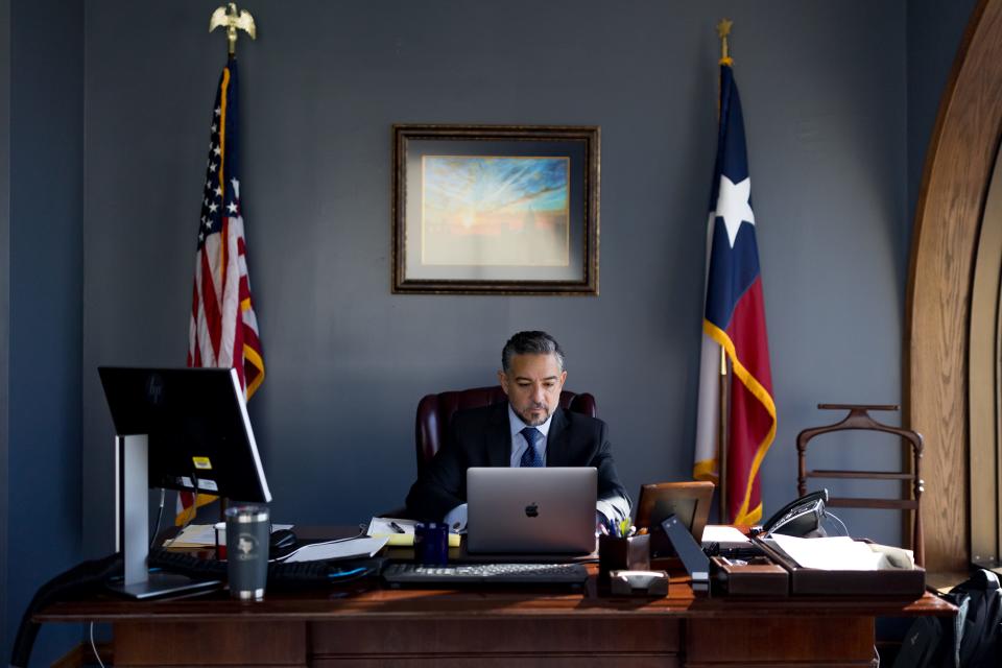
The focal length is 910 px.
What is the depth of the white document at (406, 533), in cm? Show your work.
Edge pixels: (366, 529), (460, 539)
True span ≈ 24.0 cm
Apparent span = √((460 - 366)² + (539 - 529)²) = 95 px
Distance = focal length · true span / apparent span = 910 · 24.0 / 95 = 229.9 cm
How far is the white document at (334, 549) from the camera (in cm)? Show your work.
Edge pixels: (283, 557), (383, 547)
True span ≈ 23.2 cm
Apparent span = √((383 - 283)² + (557 - 547)²) = 100 px
Distance = focal length · true span / apparent span = 910 · 23.2 / 100 = 211.1 cm
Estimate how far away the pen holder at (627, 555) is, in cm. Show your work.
Edge pixels: (598, 558), (651, 558)
True span ≈ 10.6 cm
Apparent span = 651 - 598 = 53 px
Distance = focal length · true span / apparent span = 910 · 10.6 / 53 = 182.0 cm
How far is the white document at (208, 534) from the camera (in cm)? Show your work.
Edge pixels: (164, 545), (294, 526)
True span ≈ 32.9 cm
Apparent span = √((294 - 164)² + (545 - 526)²) = 131 px
Distance = focal length · true span / apparent span = 910 · 32.9 / 131 = 228.5 cm
